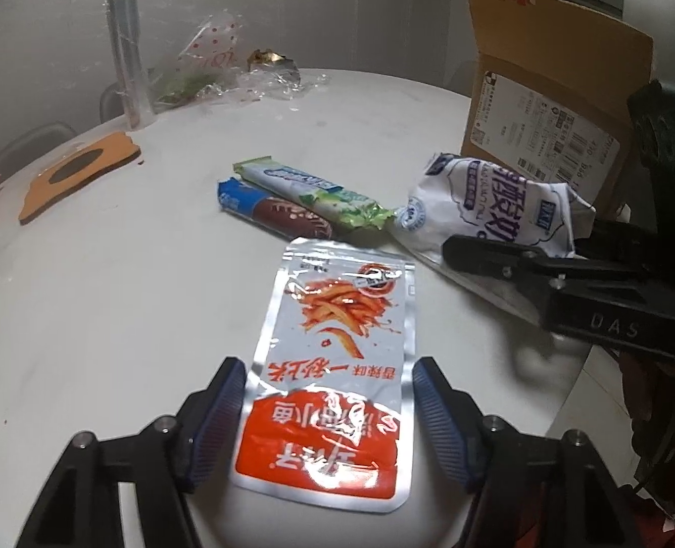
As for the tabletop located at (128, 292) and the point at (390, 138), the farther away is the point at (390, 138).
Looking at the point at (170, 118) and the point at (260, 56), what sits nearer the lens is the point at (170, 118).
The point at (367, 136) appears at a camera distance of 31.4 centimetres.
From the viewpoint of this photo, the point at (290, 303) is 14.3 centimetres away.
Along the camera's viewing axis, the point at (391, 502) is 8.6 centimetres out.
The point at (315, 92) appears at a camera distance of 47.8 centimetres.
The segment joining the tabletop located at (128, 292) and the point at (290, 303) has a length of 10.3 centimetres.
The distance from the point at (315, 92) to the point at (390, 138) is 25.7 centimetres.
